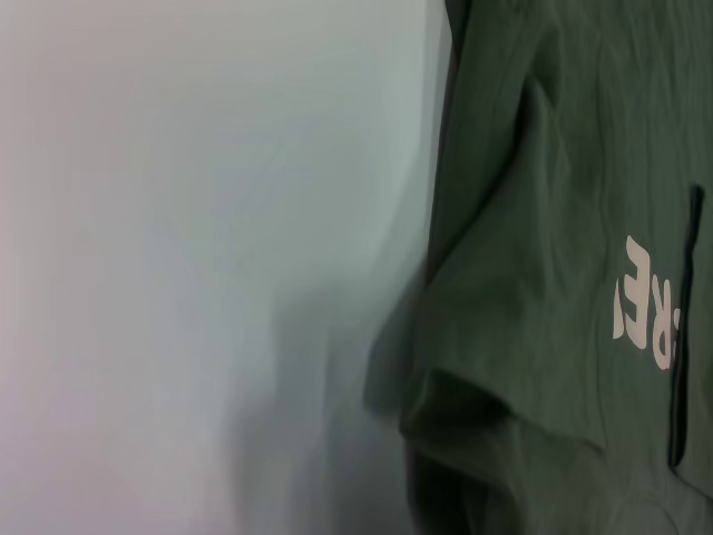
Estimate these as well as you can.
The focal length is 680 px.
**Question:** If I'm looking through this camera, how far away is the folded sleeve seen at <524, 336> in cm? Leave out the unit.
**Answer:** 20

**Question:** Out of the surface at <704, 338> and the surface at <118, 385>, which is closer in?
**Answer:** surface at <118, 385>

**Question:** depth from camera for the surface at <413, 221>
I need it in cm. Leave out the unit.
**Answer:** 21

